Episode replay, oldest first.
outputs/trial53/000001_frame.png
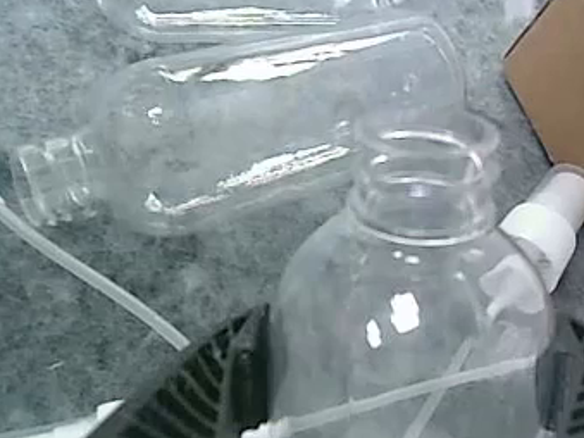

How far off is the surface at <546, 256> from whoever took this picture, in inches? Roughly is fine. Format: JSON {"answer_in": 9}
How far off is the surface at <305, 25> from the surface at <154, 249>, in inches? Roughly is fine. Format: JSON {"answer_in": 4}
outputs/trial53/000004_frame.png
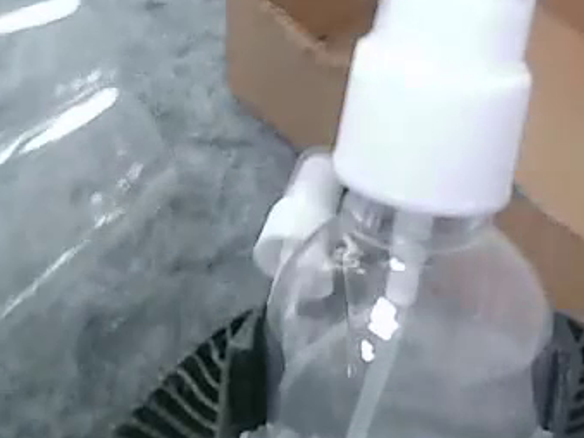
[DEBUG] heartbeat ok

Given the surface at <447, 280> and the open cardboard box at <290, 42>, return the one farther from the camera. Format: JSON {"answer": "open cardboard box at <290, 42>"}
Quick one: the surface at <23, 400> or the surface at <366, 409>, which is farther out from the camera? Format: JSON {"answer": "surface at <23, 400>"}
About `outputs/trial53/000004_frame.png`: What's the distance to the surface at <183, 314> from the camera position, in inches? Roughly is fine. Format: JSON {"answer_in": 10}
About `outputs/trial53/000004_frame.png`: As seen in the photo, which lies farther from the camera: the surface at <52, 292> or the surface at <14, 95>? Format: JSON {"answer": "surface at <14, 95>"}
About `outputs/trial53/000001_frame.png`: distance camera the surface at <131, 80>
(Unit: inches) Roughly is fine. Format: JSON {"answer_in": 9}
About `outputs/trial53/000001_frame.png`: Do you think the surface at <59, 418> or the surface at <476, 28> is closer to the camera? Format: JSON {"answer": "surface at <59, 418>"}
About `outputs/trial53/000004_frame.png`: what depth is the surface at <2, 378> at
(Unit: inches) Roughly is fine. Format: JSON {"answer_in": 9}
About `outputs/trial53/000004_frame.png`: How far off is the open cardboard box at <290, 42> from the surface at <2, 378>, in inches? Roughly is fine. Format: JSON {"answer_in": 5}
